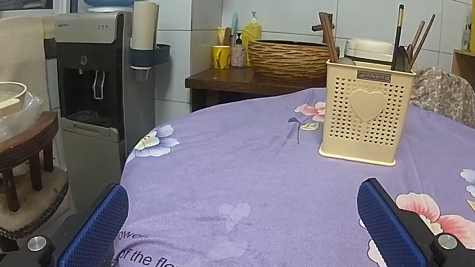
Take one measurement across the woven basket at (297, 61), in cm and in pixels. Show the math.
True size ≈ 14.2 cm
Edge pixels: (285, 79), (288, 41)
Size in the image = √((288 − 285)² + (79 − 41)²) = 38 px
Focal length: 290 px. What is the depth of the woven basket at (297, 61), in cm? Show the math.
Distance = focal length × true size ÷ size in the image = 290 × 14.2 ÷ 38 = 108.4 cm
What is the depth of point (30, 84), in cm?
83.8
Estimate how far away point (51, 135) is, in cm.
47.9
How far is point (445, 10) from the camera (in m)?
1.195
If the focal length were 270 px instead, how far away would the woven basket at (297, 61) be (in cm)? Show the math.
Distance = focal length × true size ÷ size in the image = 270 × 14.2 ÷ 38 = 100.9 cm
